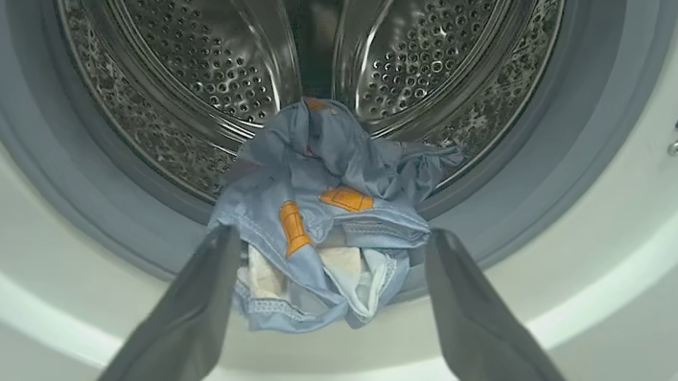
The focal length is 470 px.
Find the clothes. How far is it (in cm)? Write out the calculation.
Position in the image: (319, 209)
Endpoints: (222, 180), (412, 263)
Span in pixels = √((412 − 222)² + (263 − 180)²) = 207 px
Physical span ≈ 15.6 cm
Distance = focal length × physical span ÷ span in pixels = 470 × 15.6 ÷ 207 = 35.4 cm
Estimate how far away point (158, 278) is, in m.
0.303
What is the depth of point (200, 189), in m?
0.374
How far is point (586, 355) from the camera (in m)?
0.345
